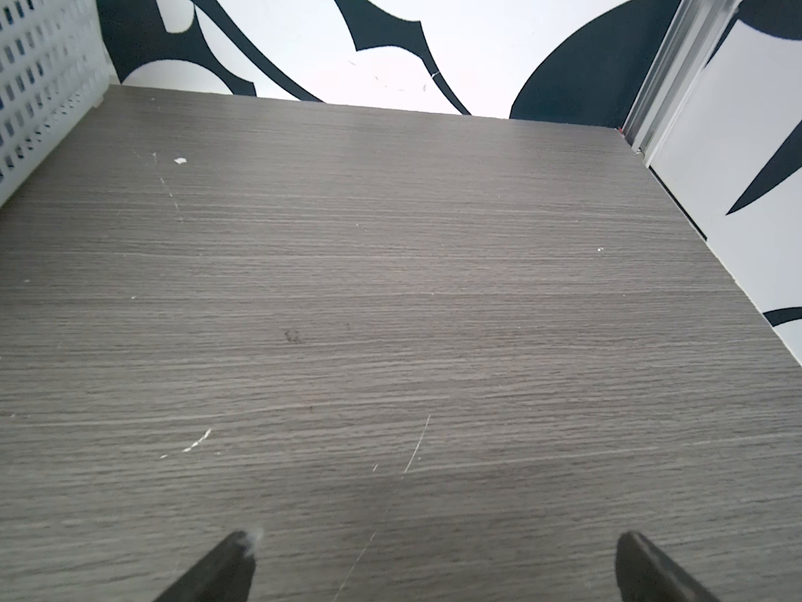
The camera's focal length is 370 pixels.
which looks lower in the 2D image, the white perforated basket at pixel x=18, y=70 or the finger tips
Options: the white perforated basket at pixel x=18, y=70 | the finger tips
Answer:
the finger tips
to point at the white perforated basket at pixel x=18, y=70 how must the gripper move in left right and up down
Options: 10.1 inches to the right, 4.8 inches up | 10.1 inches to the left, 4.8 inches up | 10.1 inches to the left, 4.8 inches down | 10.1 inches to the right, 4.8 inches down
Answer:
10.1 inches to the left, 4.8 inches up
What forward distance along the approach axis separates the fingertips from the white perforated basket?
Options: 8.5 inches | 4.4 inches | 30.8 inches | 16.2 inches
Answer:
8.5 inches
